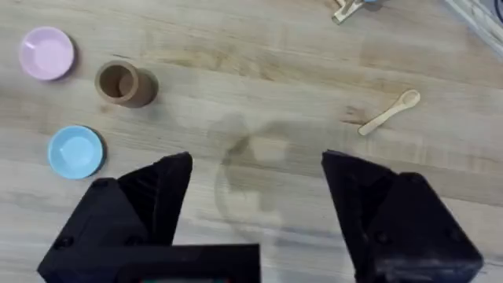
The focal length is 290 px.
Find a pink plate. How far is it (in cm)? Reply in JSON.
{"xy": [47, 53], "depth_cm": 43.0}
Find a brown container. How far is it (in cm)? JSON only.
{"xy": [122, 82], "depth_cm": 42.2}
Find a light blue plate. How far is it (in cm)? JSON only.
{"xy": [75, 152], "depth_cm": 42.9}
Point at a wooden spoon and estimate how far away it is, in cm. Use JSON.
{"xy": [391, 112], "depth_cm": 44.3}
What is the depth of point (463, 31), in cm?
45.1
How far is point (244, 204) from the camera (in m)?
0.439
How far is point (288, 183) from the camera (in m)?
0.441
